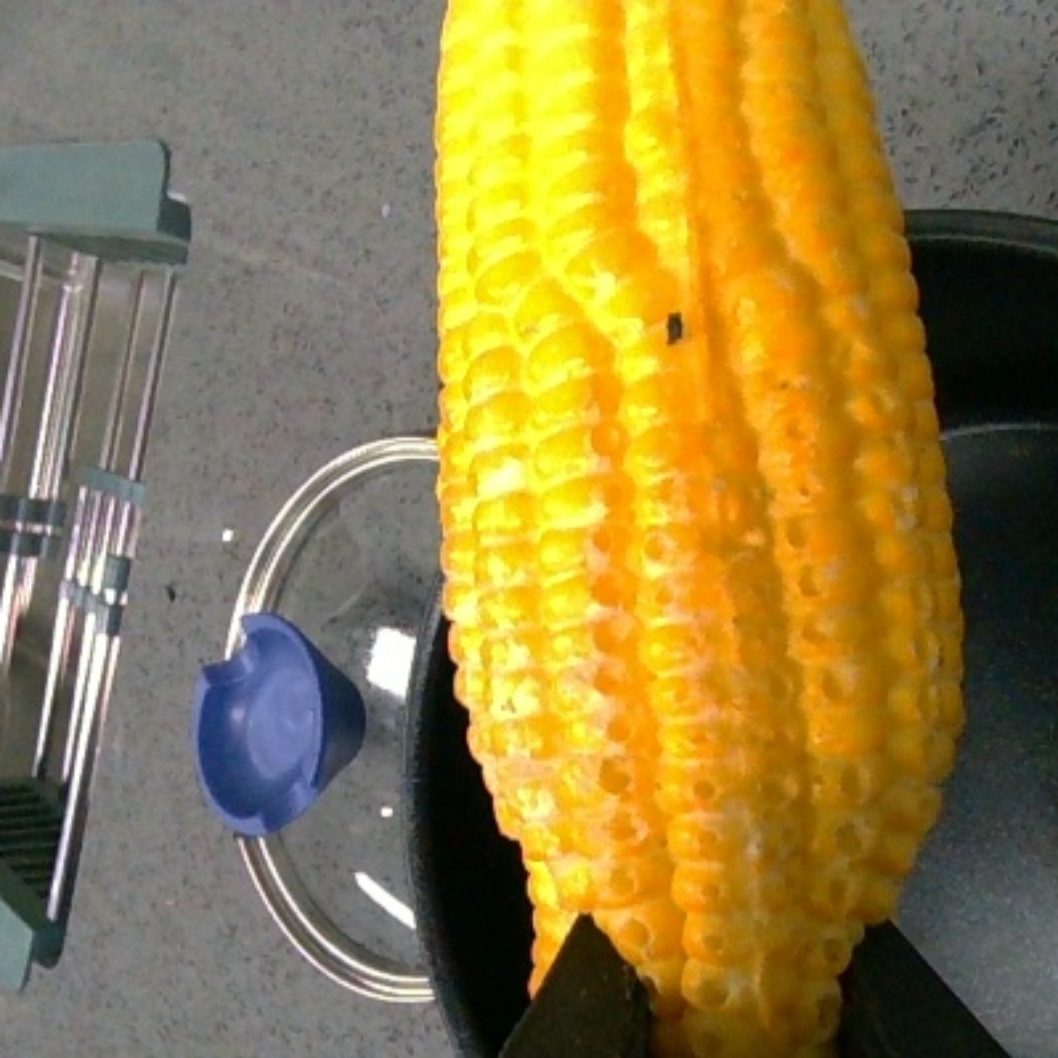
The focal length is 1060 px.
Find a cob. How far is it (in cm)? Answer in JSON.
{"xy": [685, 531], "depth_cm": 8.0}
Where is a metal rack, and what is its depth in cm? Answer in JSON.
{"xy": [22, 531], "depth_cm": 53.7}
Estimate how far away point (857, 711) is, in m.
0.08
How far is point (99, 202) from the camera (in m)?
0.46
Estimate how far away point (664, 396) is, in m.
0.08
